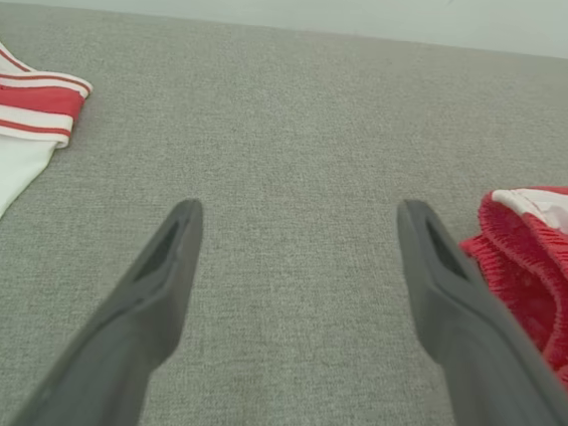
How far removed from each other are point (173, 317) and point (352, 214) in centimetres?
18.4

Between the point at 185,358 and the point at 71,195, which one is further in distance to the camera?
the point at 71,195

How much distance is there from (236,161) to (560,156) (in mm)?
225

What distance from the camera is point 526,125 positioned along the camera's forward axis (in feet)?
1.169

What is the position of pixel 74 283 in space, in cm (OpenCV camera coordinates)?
(-8.9, 3.0, 21.6)

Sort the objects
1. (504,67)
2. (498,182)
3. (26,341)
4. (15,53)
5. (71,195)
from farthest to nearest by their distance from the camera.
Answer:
1. (504,67)
2. (15,53)
3. (498,182)
4. (71,195)
5. (26,341)

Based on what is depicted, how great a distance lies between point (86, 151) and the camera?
10.54 inches

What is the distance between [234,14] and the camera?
57.6 centimetres

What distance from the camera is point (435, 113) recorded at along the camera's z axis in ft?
1.137

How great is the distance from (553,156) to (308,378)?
0.785ft

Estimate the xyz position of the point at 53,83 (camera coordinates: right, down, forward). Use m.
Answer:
(-0.135, -0.076, 0.283)

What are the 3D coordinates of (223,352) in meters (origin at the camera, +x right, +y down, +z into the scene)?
(-0.024, 0.056, 0.208)

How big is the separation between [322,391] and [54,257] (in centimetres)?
12.9

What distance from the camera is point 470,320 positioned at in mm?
74

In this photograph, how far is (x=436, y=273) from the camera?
8.1cm

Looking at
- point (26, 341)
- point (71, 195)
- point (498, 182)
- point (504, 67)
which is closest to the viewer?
point (26, 341)

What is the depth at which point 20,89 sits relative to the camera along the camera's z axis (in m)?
0.269

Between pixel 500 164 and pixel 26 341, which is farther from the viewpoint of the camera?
pixel 500 164

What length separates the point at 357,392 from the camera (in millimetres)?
207

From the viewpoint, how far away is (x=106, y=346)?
2.93 inches

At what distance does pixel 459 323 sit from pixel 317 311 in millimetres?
153

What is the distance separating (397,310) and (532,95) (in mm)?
270

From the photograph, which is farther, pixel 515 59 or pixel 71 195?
pixel 515 59
